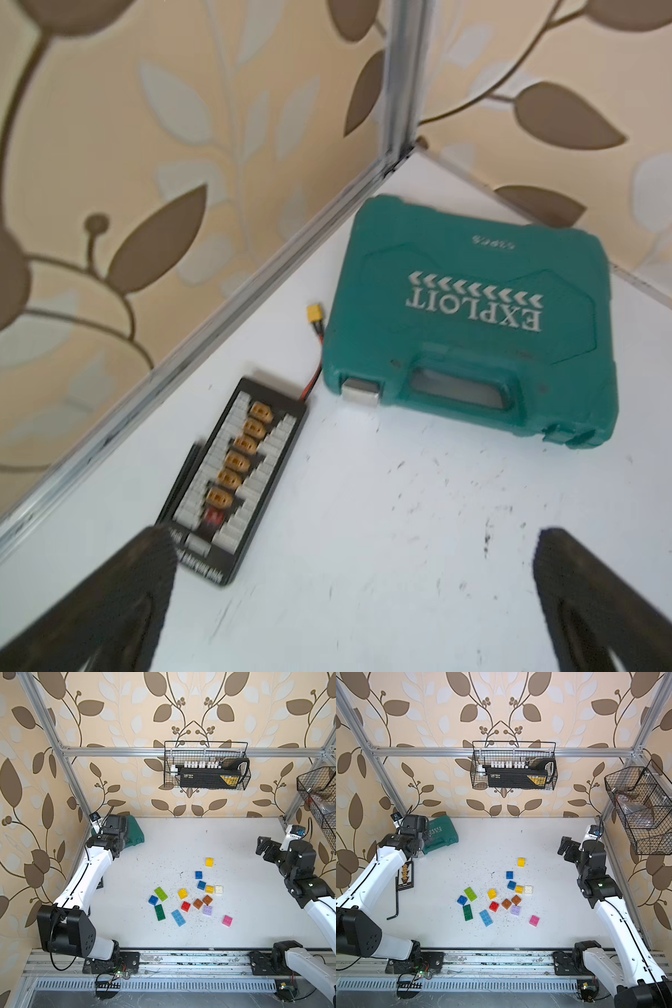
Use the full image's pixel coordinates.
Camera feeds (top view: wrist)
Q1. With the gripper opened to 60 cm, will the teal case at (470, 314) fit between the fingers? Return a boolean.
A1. true

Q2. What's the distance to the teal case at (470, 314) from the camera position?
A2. 32.3 cm

